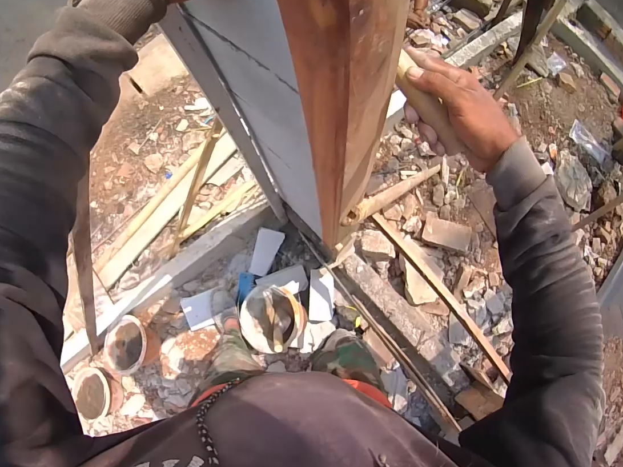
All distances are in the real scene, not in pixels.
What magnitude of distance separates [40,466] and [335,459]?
0.691ft

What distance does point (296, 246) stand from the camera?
5.007 ft

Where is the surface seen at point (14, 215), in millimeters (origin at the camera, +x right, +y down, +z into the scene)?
(-191, -18, 170)

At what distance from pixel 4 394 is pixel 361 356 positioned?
2.470 ft

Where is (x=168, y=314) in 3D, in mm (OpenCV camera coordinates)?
(-647, 371, 1480)

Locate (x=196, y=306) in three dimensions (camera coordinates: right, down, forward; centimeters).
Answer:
(-47.3, 30.3, 139.1)

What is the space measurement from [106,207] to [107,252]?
0.929 feet

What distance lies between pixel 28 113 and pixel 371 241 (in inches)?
51.97

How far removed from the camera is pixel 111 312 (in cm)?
140.7

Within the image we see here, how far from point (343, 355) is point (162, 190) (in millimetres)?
1382

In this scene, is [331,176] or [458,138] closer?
[458,138]

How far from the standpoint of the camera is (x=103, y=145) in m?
1.90

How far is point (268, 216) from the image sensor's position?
1494 mm

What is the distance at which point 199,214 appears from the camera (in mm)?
1716

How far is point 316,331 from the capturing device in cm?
145.3

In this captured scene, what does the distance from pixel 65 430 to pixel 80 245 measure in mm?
555

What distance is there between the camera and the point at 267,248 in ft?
4.86

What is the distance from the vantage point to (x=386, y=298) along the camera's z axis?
130.9 cm

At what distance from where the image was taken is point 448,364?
125.6 cm
